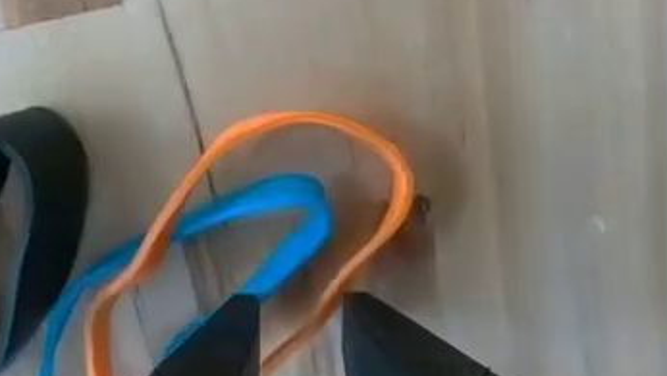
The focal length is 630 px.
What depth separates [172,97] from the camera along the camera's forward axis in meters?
0.104

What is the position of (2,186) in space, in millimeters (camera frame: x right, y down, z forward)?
(-59, 0, 105)

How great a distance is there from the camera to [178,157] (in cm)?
10.6

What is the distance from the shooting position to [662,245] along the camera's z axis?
0.111m

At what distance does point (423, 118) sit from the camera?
0.105 metres

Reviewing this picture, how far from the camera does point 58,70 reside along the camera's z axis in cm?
10.2

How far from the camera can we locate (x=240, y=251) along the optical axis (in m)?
0.111

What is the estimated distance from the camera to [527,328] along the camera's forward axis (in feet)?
0.378

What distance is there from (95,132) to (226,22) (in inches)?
1.17

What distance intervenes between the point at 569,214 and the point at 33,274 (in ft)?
0.291

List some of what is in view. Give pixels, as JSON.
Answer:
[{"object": "blue band", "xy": [207, 257]}, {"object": "orange band", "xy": [347, 230]}]

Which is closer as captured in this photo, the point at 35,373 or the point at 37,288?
the point at 37,288

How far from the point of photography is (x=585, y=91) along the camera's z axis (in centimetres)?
10.4

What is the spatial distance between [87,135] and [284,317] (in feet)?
0.156

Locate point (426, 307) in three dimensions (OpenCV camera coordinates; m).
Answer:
(0.016, 0.021, 0.114)

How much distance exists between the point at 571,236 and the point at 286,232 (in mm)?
48
